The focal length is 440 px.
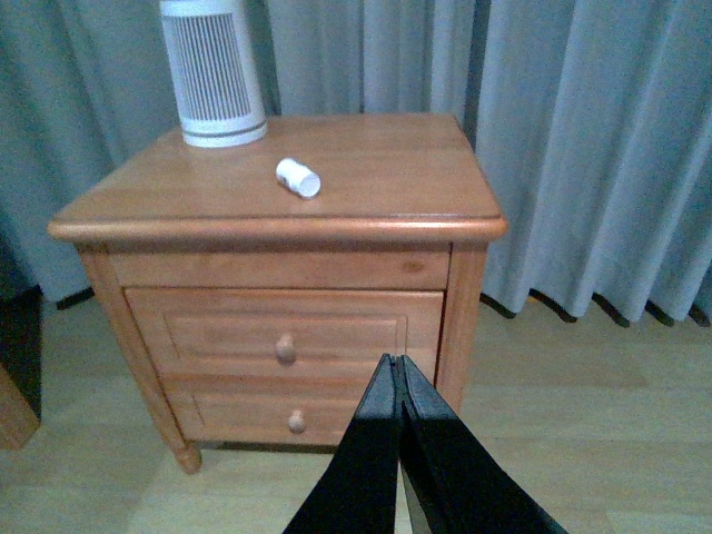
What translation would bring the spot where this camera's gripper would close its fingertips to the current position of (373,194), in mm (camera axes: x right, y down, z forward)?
(11, -108, 385)

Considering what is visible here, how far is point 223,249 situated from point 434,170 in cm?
26.6

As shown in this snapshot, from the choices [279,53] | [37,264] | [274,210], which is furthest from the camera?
[37,264]

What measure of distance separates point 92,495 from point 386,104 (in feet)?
2.750

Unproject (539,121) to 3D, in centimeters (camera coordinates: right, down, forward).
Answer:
(33.3, -27.5, 80.3)

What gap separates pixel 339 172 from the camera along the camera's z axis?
1.783 ft

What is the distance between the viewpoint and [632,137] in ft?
2.540

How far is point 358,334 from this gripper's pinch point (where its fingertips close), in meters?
0.439

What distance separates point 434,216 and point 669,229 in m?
0.681

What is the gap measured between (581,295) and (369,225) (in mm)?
747

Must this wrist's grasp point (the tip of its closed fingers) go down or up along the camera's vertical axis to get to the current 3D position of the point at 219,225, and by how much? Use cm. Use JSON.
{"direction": "up", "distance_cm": 7.1}

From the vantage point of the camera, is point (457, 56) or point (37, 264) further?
point (37, 264)

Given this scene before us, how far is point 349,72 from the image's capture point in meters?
0.776

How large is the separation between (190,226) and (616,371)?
87.3 cm

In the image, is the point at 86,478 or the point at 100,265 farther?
the point at 86,478

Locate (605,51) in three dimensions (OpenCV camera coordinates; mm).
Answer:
(422, -374, 742)

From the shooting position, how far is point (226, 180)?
539 mm

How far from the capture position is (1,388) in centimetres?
76.4

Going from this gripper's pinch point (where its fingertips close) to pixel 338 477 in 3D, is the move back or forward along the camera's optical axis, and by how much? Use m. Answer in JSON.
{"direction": "back", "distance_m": 0.036}

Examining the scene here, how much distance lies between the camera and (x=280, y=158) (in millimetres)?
594

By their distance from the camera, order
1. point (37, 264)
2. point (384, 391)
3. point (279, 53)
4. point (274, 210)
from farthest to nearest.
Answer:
point (37, 264)
point (279, 53)
point (274, 210)
point (384, 391)

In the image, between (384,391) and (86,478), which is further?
(86,478)

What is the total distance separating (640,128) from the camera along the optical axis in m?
0.768

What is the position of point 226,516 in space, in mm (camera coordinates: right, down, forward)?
(-205, 385, 692)

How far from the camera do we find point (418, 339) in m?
0.537

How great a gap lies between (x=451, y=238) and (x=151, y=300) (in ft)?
1.168

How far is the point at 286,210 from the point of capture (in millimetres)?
459
